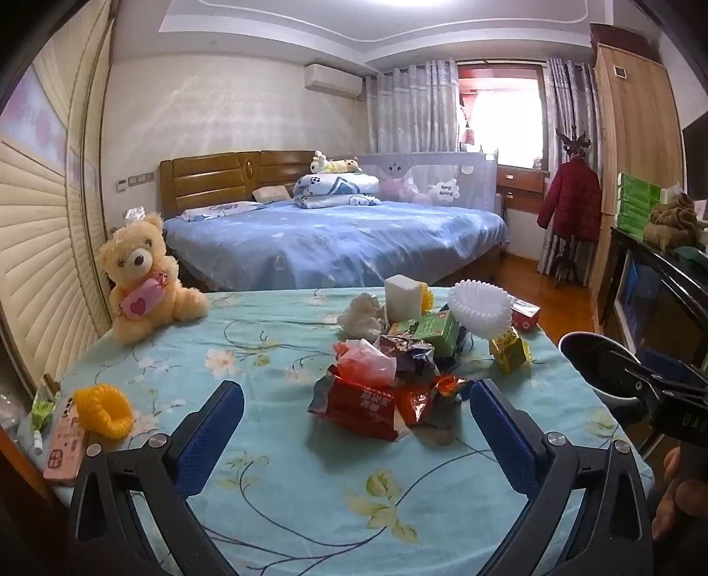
Q: Report the depth value at the pink plastic bag. Not visible? Then just say "missing".
A: It's about 240 mm away.
Q: At which pixel can you see the bed, and how far away, in mm? Not visible? Then just say "missing".
A: (332, 239), 677 mm
Q: Judging from the image, how far is the surface at (371, 80) from the teddy bear at (142, 279)? Not visible? Then just say "missing".
A: I get 3421 mm.
Q: Give the pixel coordinates of a red wrapper. Not visible? Then just say "missing".
A: (359, 406)
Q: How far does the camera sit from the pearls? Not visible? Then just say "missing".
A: missing
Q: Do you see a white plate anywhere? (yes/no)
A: No.
